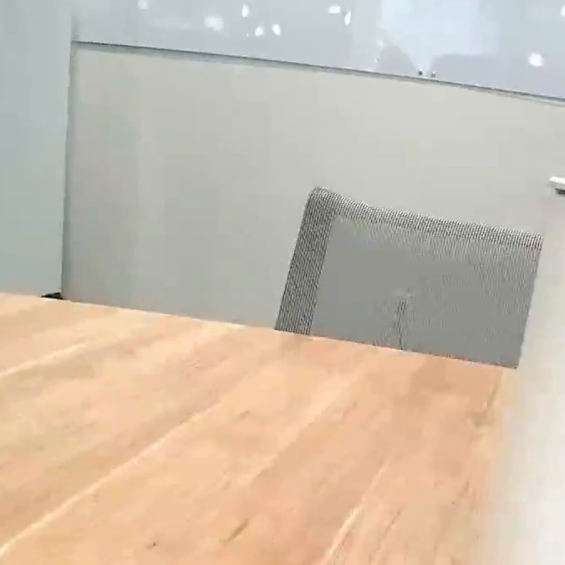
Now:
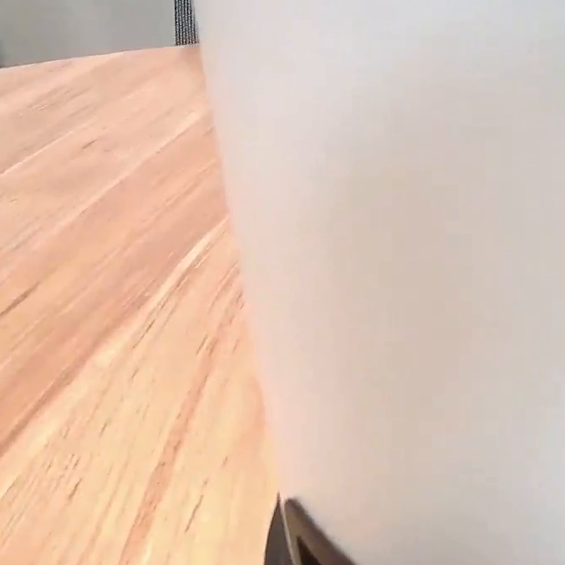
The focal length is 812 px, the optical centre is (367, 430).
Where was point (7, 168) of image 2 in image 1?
[189, 418]
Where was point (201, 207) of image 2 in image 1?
[343, 489]
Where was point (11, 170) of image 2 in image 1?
[193, 421]
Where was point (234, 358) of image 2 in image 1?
out of view
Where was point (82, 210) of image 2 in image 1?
[261, 470]
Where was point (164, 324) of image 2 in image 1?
out of view
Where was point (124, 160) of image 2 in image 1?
[278, 435]
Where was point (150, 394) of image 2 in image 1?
out of view
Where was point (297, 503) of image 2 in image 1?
out of view
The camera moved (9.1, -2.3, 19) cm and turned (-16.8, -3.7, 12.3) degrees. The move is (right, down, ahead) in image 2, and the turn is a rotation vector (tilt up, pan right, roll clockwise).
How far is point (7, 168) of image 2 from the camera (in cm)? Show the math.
In image 1: (189, 418)
Lens distortion: too large to triangulate
Estimated depth ≈ 48.1 cm
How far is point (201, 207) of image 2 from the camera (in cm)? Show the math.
In image 1: (343, 489)
Lens distortion: small
Corrected for the turn = (343, 489) rotated by (16.8, 3.7, -12.3) degrees = (383, 248)
Shift in x = 383 − 201 = 182 px
Pixels from centre = 383 − 367 = 16 px
Depth = (focal length × move right − pixels from centre × move ahead) / shift = (812 × 9.1 − 16 × 19) / 182 = (7389.2 − 304) / 182 = 7085.2 / 182 = 38.9 cm
